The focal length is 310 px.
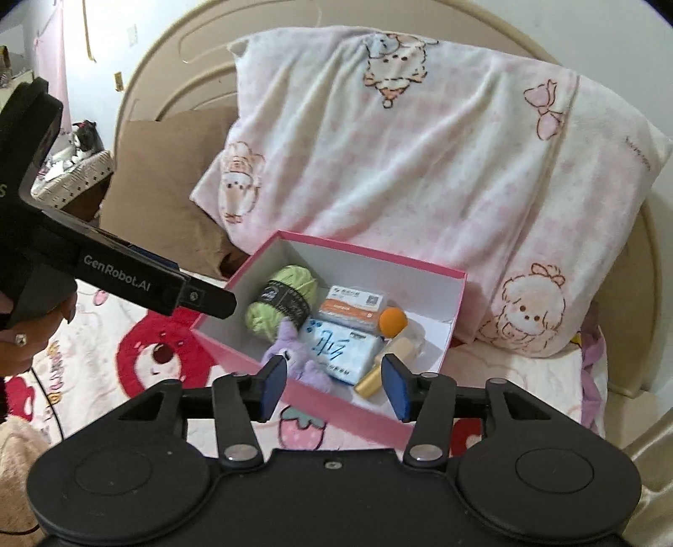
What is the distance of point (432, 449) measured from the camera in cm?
5.6

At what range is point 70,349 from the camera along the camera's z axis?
1.544 ft

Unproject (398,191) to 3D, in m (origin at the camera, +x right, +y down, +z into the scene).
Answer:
(0.082, -0.127, 0.377)

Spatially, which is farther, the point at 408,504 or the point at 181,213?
the point at 181,213

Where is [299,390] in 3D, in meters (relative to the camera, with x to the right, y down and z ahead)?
(-0.035, 0.102, 0.311)

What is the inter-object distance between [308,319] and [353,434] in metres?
0.176

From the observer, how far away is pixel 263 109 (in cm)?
39.1

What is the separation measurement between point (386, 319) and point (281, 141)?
0.289 meters

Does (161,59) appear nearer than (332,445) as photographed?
No

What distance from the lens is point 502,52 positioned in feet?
0.833

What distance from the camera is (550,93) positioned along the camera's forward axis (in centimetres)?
22.9

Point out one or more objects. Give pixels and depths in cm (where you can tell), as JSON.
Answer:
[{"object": "pink-checked pillow", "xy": [420, 168], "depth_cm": 34.9}, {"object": "purple plush", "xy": [294, 349], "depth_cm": 38.5}, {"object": "pink box", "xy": [236, 341]}, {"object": "orange-white pack", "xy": [353, 309], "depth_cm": 43.8}, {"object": "orange ball", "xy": [392, 320], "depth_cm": 41.4}, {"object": "blue tissue pack", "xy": [338, 349], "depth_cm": 41.8}]

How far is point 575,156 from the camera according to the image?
24.5 cm

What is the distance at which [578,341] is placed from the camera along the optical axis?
36.1 cm

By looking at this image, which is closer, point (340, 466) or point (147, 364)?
point (340, 466)

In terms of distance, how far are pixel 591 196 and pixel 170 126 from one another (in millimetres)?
817

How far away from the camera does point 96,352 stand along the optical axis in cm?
46.8

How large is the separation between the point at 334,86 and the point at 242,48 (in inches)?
8.00
